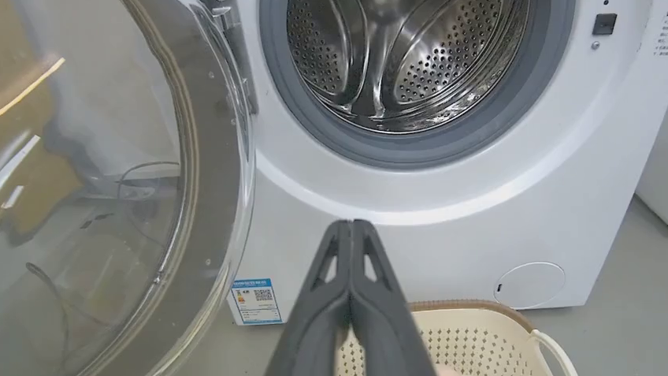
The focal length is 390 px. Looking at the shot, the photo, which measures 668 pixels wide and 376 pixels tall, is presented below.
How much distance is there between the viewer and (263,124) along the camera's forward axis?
1.584ft

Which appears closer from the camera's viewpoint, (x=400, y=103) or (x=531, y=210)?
(x=531, y=210)

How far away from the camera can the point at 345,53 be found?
31.12 inches

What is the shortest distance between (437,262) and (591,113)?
0.285 metres

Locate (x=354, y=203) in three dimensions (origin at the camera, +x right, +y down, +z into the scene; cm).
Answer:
(2.8, 2.2, 53.6)

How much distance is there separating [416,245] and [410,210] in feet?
0.185

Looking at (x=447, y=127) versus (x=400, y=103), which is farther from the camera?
(x=400, y=103)

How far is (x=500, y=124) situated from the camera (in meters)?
0.468

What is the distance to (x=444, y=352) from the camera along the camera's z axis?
21.30 inches

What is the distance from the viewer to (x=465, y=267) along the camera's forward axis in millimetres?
574

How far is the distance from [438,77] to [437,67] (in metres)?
0.020

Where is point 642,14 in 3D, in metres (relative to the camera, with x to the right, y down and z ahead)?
(0.327, -0.186, 0.386)

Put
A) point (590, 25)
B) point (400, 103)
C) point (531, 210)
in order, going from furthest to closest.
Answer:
point (400, 103), point (531, 210), point (590, 25)

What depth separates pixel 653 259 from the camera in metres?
0.720

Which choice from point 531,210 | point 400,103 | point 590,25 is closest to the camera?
point 590,25

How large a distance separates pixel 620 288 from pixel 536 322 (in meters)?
0.198

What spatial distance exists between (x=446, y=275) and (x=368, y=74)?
451 millimetres

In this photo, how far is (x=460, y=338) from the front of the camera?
52.9 centimetres

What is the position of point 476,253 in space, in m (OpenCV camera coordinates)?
(0.211, 0.097, 0.557)

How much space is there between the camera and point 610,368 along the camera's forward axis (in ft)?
1.794

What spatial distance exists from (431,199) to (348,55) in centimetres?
40.3

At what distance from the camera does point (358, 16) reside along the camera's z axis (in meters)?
0.752

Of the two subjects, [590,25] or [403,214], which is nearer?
[590,25]
